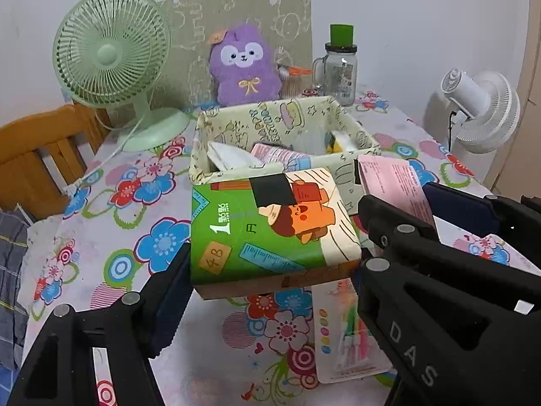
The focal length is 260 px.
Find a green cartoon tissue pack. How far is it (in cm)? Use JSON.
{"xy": [274, 231], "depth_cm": 10.6}
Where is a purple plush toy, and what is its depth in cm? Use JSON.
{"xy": [241, 63], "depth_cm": 50.1}
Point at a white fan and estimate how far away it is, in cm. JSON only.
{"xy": [489, 102], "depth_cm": 56.6}
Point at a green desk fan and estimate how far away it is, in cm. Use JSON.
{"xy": [113, 40], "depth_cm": 30.5}
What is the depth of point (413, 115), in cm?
80.1
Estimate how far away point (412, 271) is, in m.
0.065
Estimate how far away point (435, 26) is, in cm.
60.2
